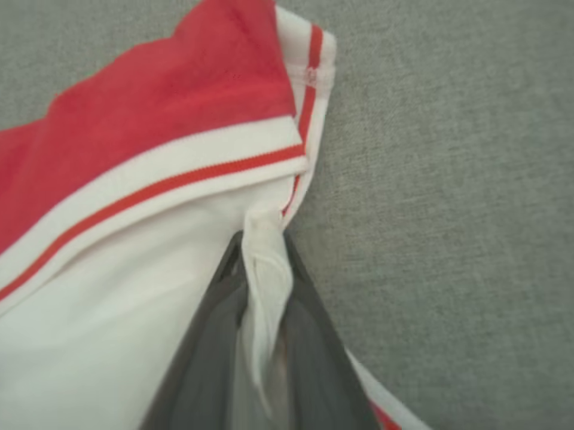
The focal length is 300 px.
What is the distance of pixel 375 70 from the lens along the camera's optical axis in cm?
9.3

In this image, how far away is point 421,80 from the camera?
3.66 inches

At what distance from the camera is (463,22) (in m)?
0.093

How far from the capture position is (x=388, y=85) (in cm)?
9.4

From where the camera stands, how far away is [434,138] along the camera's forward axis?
93 mm

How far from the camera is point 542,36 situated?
9.1 cm

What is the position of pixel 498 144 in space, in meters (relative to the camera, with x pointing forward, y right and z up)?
(0.092, 0.061, 0.021)

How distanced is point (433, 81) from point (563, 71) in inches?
1.41

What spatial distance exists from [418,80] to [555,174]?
4.6 cm

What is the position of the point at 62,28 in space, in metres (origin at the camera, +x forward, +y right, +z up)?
(0.100, -0.087, 0.073)

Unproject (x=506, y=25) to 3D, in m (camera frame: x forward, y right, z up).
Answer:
(0.092, 0.065, 0.057)

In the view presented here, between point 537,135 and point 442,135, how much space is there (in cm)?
2.6

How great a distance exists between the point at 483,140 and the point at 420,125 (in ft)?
0.060

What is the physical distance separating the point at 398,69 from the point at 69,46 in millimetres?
116

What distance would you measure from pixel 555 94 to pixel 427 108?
0.035 metres

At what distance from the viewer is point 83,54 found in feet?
0.317

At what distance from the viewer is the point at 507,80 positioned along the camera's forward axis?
0.092 metres

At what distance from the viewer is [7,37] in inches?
4.01
